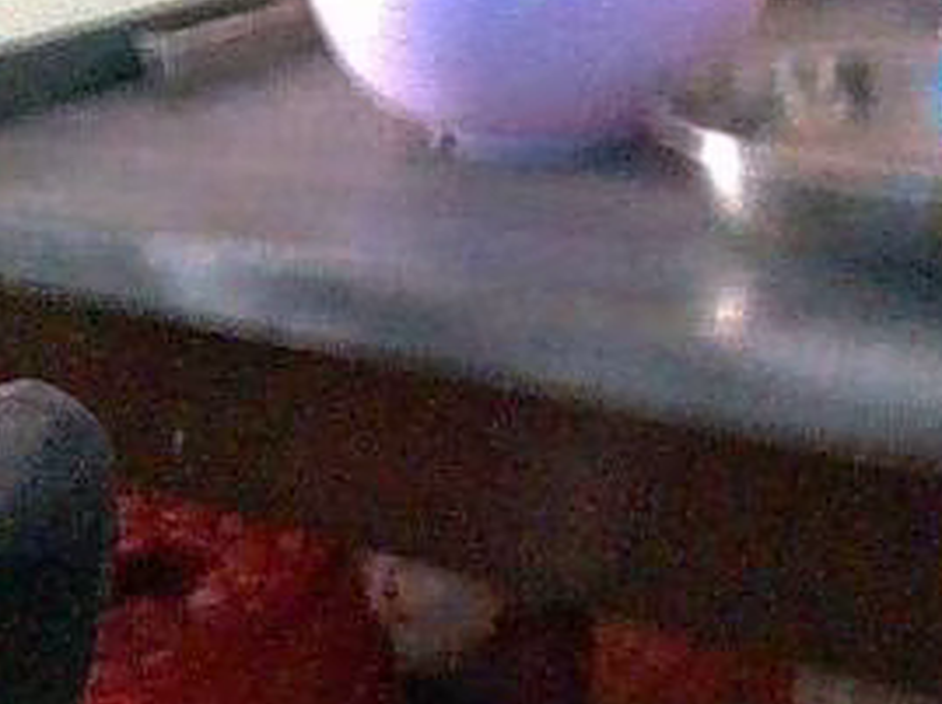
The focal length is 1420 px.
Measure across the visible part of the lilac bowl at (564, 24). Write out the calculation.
Real size ≈ 12.4 cm
Edges: (320, 24), (754, 24)
Size in the image = 754 - 320 = 434 px
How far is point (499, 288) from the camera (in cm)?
31.7
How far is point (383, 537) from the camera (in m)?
0.36
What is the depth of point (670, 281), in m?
0.32
